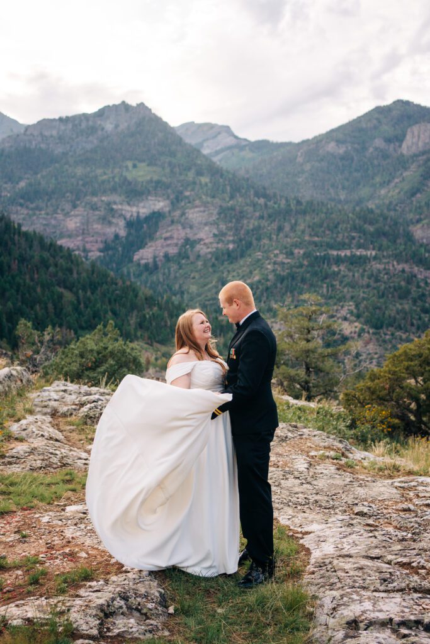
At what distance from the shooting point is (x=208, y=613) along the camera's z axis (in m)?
3.67

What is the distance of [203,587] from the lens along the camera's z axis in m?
4.01

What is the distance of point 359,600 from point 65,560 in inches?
104

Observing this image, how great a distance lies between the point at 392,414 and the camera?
51.2 feet

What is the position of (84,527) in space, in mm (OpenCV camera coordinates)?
(-1489, 2344, 5129)

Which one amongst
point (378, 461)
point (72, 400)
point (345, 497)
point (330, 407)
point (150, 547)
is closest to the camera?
point (150, 547)

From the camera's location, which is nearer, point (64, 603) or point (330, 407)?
point (64, 603)

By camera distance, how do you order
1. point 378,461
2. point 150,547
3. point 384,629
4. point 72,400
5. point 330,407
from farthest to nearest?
1. point 330,407
2. point 72,400
3. point 378,461
4. point 150,547
5. point 384,629

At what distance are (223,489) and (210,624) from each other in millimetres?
1121

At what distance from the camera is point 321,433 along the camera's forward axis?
1008 cm

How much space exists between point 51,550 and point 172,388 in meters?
2.07

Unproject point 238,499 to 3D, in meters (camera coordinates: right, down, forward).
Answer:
(0.23, 1.76, 4.47)

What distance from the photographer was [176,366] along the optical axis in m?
4.36

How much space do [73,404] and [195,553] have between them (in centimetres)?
662

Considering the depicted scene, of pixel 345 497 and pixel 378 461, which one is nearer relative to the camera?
pixel 345 497

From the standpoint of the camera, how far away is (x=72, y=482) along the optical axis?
257 inches

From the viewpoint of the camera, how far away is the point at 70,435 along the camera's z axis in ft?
28.3

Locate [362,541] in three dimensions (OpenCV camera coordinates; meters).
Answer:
(1.55, 2.31, 4.73)

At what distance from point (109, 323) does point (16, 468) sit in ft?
73.6

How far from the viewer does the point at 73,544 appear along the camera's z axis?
4660 mm

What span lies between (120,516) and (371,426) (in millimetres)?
10967

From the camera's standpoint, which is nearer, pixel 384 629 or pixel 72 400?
pixel 384 629

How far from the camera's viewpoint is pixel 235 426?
4.30 m
